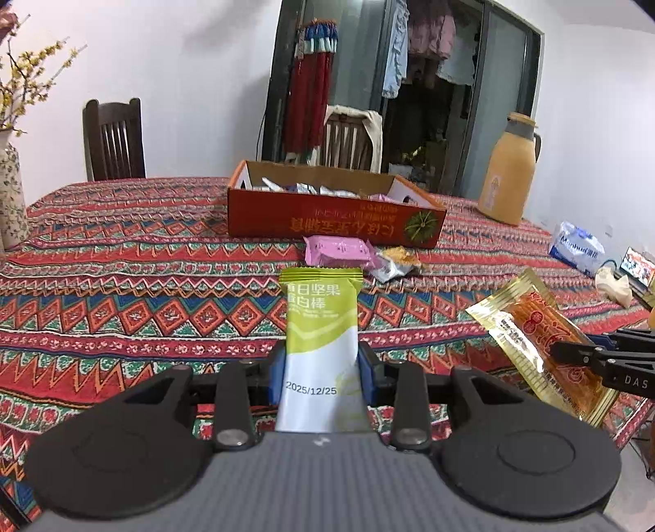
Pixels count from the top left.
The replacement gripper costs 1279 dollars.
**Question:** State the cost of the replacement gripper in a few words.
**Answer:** 1279 dollars

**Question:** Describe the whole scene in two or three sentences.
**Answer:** A black gripper holds an upright packet in front of a table covered with a red patterned cloth. An open cardboard box, several snack packets, a tall jug and a few other items sit on the table. Behind it are chairs, white walls and a wardrobe with clothes hanging inside.

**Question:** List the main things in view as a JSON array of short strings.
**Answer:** ["black gripper", "green and white packet", "gold and orange packet", "pink packet", "open cardboard box", "yellow jug", "patterned tablecloth", "chairs", "vase with yellow flowers", "hanging clothes"]

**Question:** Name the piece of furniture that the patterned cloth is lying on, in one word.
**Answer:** Table

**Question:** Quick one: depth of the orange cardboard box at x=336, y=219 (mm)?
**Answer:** 420

